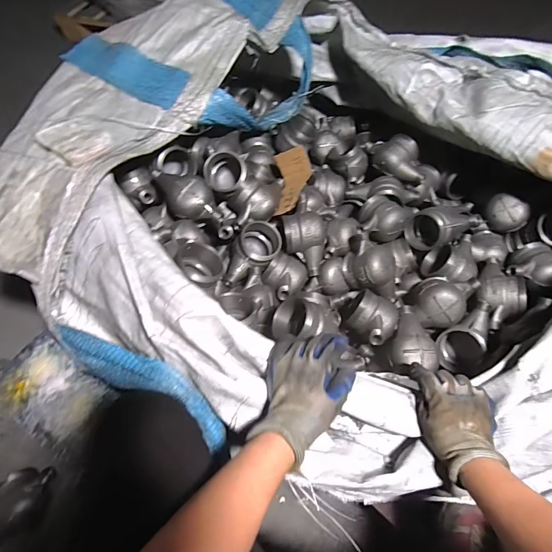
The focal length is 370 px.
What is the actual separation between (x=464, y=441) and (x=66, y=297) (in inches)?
24.42

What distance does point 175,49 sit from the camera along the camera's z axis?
719 mm

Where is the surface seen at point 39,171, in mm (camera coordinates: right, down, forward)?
(-369, -163, 571)

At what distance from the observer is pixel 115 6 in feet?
4.851

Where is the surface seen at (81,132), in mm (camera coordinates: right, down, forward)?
(-326, -239, 611)

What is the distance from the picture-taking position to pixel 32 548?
0.499 meters

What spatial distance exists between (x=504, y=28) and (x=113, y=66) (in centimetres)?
206.7

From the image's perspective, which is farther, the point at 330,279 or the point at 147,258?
the point at 330,279

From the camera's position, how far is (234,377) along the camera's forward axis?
1.520 feet

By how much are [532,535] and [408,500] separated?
27.9cm

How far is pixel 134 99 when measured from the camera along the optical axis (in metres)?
0.682

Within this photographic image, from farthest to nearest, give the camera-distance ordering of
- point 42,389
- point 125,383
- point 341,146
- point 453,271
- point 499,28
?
1. point 499,28
2. point 341,146
3. point 453,271
4. point 42,389
5. point 125,383

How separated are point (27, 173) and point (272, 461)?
55.6 centimetres

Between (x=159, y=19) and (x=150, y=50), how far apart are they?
74mm

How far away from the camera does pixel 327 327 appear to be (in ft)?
1.802

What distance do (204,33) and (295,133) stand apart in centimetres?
26.8

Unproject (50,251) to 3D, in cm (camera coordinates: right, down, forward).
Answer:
(-33.1, -3.7, 53.8)

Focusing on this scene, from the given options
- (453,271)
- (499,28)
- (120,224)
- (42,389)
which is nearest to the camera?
(120,224)

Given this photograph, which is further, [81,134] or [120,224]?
[81,134]

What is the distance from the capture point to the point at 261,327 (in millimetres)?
642

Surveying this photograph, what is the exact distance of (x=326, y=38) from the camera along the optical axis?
0.999 metres

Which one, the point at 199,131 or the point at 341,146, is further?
the point at 341,146

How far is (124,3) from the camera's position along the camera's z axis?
4.849ft
